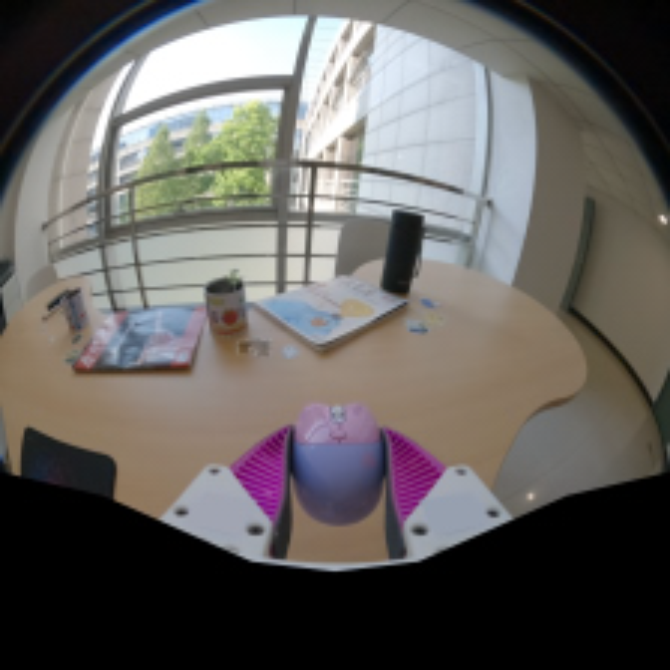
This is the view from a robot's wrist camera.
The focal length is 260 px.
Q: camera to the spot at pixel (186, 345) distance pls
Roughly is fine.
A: 0.4 metres
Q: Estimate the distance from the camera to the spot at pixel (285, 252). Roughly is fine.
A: 1.7 metres
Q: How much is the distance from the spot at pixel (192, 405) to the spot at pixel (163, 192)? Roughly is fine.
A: 1.8 metres
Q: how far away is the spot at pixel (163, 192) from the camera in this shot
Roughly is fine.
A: 1.3 metres
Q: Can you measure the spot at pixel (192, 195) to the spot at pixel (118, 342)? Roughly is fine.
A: 1.5 metres
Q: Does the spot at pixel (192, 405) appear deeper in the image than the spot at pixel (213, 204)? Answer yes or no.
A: No
